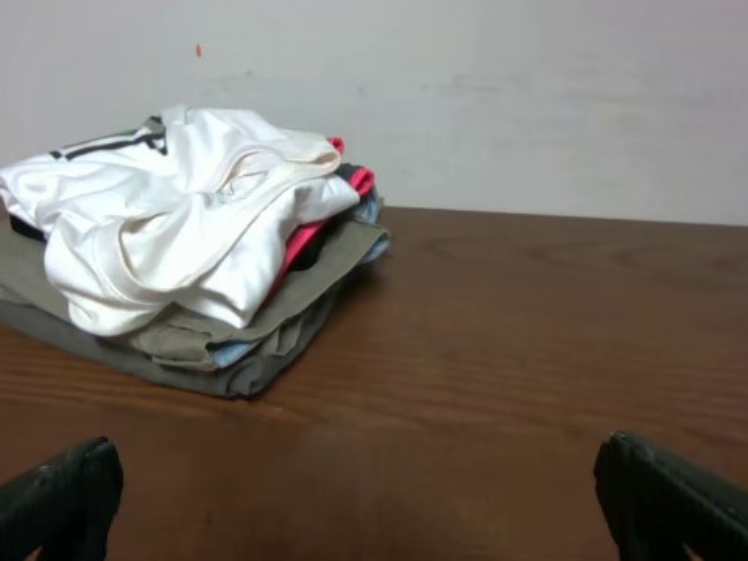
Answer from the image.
Need to know: does aligning with the olive-grey garment at (243, 379) require a leftward move of the jaws?
A) No B) Yes

B

I need the approach-axis distance from the fingertips to the olive-grey garment at (243, 379).
A) 12.2 cm B) 18.3 cm

B

